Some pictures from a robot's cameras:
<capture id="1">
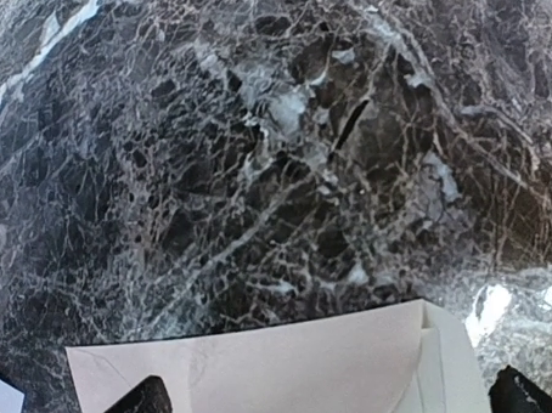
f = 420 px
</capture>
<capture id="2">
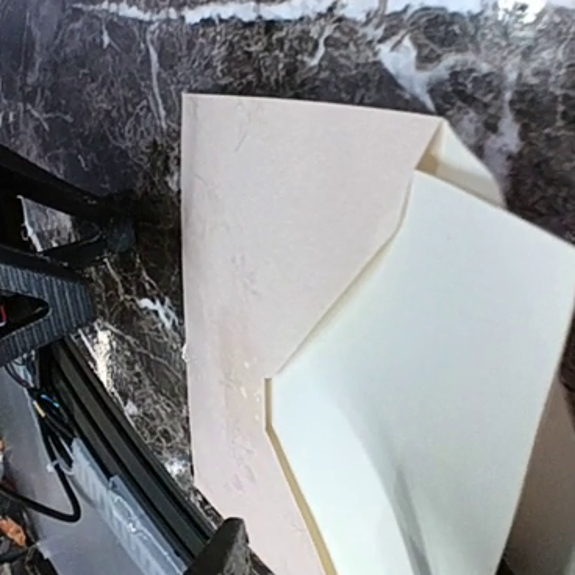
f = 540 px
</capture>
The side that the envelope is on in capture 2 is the right.
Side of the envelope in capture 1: right.
